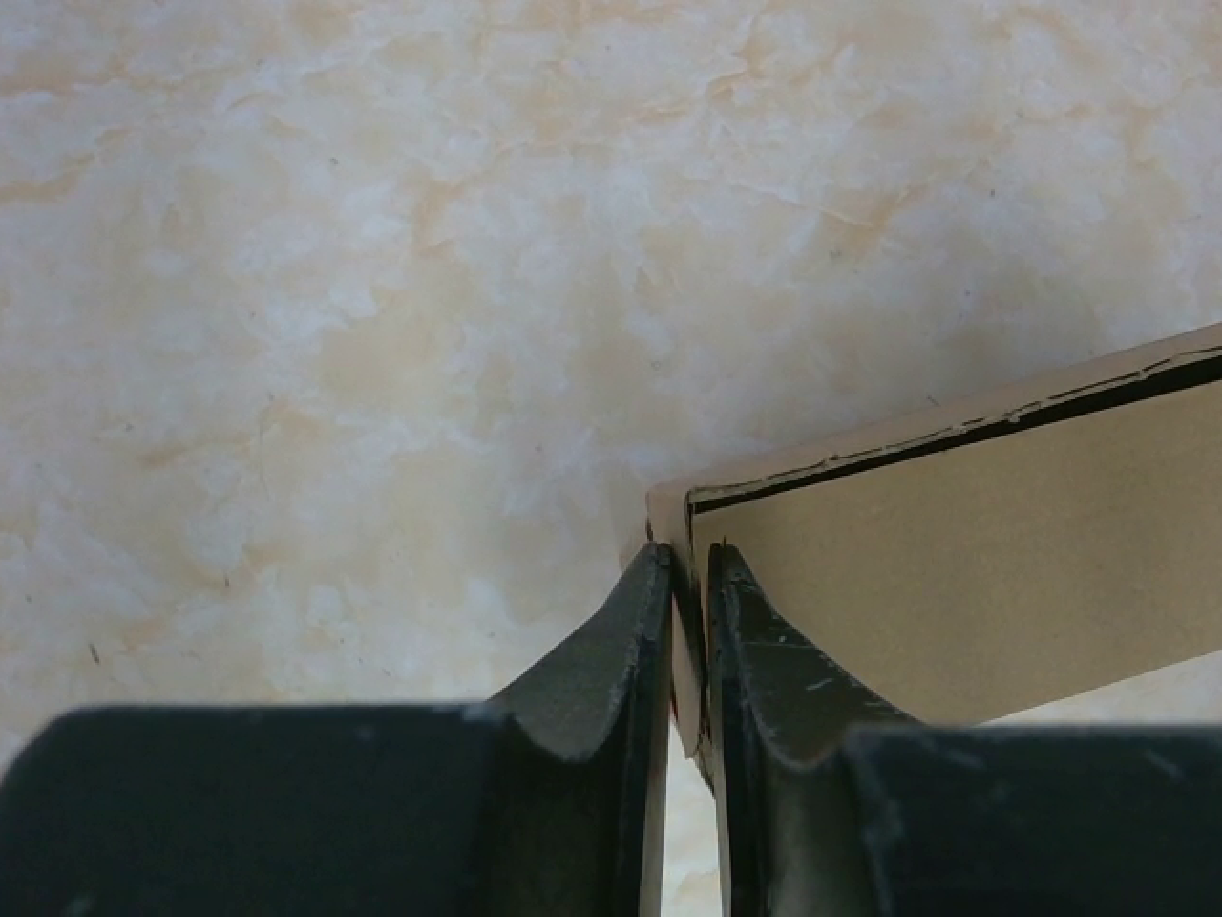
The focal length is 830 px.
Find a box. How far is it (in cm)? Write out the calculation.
Pixel: (1209, 488)
Edge pixels: (1049, 373), (1135, 674)
Apparent size = sqrt((1135 - 1049)^2 + (674 - 373)^2) = 313 px
True size ≈ 7.5 cm
Depth = focal length * true size / apparent size = 830 * 7.5 / 313 = 19.9 cm
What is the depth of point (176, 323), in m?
0.349
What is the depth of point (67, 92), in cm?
35.9
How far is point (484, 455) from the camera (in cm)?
35.5
